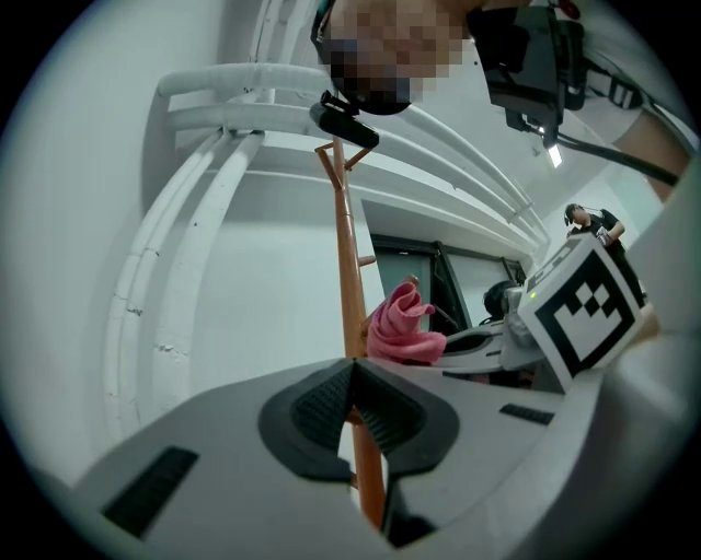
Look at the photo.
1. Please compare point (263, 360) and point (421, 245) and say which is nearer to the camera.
Point (263, 360).
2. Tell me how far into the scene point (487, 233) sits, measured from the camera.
1.372 metres.
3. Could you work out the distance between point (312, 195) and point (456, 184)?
1.182 metres.
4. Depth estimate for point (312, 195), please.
0.711 metres.
